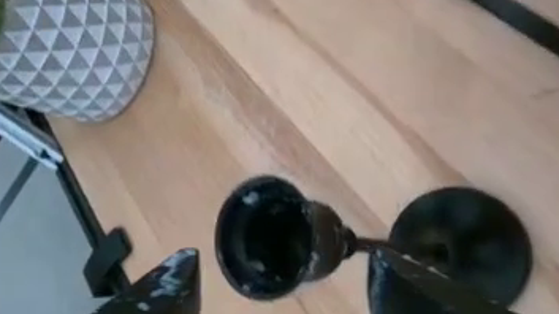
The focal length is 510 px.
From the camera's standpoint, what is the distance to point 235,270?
0.460ft

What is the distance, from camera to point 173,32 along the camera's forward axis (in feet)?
1.374

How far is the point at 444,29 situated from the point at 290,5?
0.108 meters

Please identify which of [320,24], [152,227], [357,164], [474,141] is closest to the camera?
[474,141]

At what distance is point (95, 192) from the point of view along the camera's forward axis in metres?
0.441

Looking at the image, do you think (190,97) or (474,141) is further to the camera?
(190,97)

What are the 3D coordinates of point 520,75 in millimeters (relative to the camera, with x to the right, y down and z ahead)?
(120, -41, 272)

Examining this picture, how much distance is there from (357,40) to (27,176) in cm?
193.3

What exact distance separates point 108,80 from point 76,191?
12.0 cm

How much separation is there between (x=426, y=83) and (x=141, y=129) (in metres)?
0.233

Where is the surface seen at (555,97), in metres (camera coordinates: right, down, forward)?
(0.132, -0.028, 0.262)

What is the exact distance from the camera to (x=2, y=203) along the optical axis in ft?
6.627

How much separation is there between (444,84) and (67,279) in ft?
5.557

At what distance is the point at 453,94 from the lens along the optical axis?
289mm

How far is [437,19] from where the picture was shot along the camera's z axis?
11.86 inches

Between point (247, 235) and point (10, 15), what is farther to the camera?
point (10, 15)

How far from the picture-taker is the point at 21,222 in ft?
6.304

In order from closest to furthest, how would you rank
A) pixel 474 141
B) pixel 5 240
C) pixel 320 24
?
pixel 474 141
pixel 320 24
pixel 5 240

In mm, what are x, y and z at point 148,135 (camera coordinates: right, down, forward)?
(-108, -17, 416)

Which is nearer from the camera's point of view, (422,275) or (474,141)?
(422,275)

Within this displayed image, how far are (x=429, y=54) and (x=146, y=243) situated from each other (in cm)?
24.6

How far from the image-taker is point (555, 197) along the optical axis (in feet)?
0.834

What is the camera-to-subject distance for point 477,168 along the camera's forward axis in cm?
27.5
